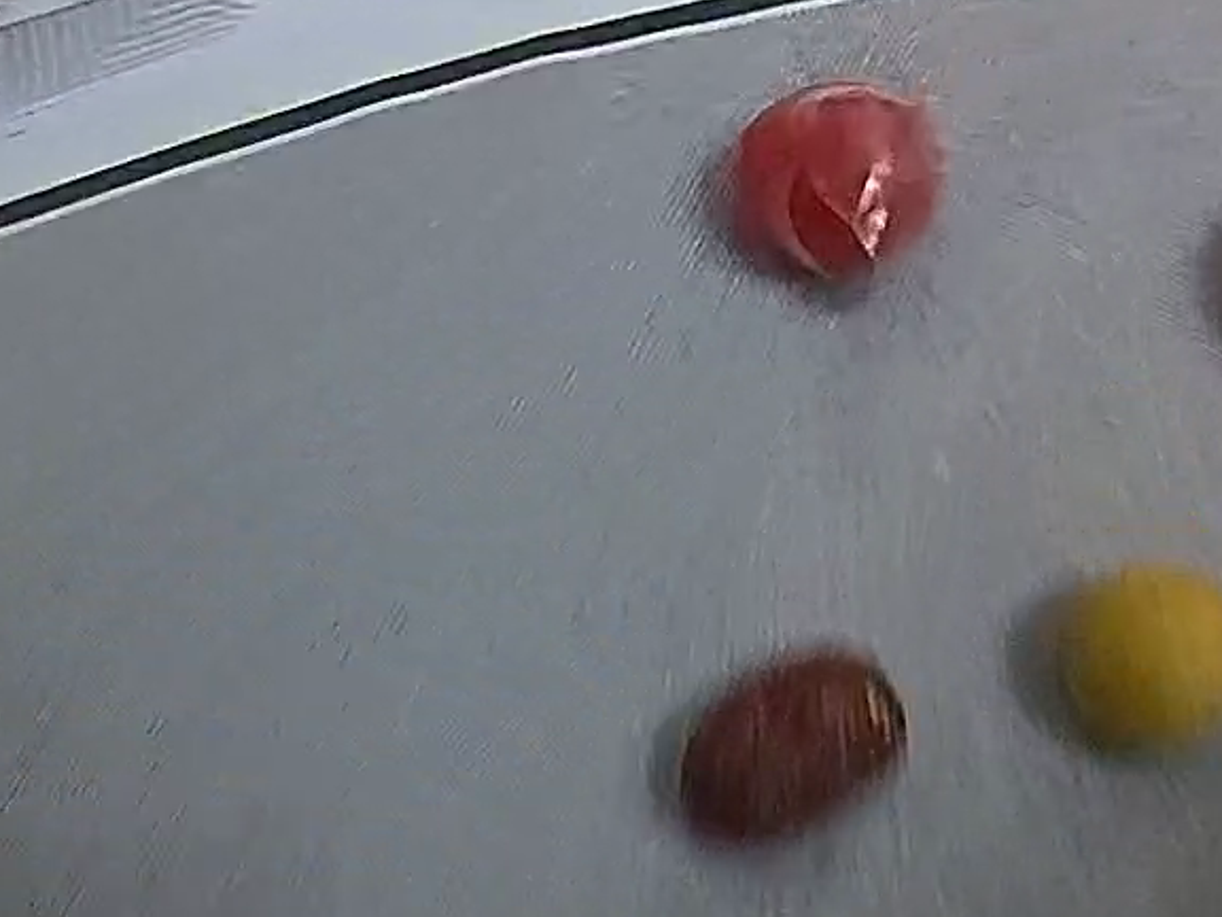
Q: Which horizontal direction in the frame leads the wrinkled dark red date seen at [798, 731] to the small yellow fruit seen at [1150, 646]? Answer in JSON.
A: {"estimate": "right"}
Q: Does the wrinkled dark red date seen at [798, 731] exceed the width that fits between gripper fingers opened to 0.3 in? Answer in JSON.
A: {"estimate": true}
